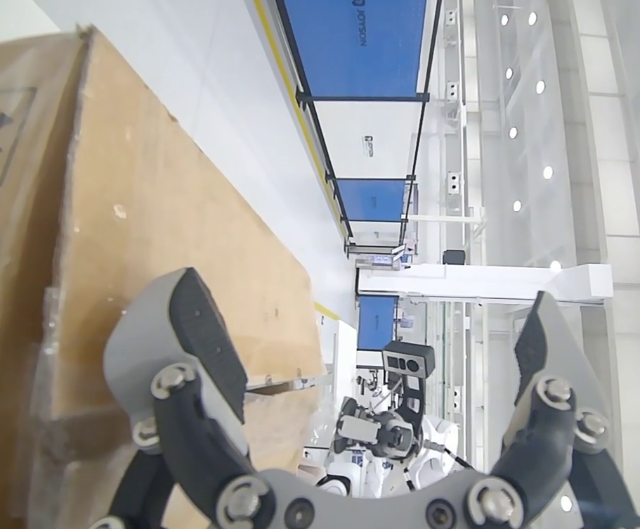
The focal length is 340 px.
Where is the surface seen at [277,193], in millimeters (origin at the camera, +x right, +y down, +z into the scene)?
(-322, -548, 2700)

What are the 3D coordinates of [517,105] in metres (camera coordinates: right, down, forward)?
(4.649, -3.823, 7.454)

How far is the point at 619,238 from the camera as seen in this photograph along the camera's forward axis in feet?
16.013

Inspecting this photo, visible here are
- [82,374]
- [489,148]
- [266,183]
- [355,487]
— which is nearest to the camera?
[82,374]

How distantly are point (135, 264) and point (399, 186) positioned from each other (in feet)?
14.907

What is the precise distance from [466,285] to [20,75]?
6.842 metres

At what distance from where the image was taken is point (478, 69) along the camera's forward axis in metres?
7.792

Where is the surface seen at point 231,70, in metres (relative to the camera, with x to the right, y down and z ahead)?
(-0.480, -1.047, 1.908)

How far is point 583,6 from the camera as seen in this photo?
5842 mm

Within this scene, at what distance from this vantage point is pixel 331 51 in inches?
101.88

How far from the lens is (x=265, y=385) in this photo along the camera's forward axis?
212 mm

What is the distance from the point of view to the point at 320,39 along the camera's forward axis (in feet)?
8.223

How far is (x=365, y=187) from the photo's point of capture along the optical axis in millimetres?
4578

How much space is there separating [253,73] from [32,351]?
245.3 centimetres

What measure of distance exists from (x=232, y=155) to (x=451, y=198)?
682.0 centimetres

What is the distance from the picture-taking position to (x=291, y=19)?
2389mm

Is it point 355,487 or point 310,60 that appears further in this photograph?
point 310,60

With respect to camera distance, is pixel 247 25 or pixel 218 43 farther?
pixel 247 25

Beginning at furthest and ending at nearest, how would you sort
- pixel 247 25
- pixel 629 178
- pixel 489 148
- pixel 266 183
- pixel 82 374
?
pixel 489 148 → pixel 629 178 → pixel 266 183 → pixel 247 25 → pixel 82 374

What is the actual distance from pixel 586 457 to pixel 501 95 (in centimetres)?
962.1

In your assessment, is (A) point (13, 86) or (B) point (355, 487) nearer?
(A) point (13, 86)

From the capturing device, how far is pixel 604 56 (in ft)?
18.290

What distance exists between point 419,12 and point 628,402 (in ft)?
18.358
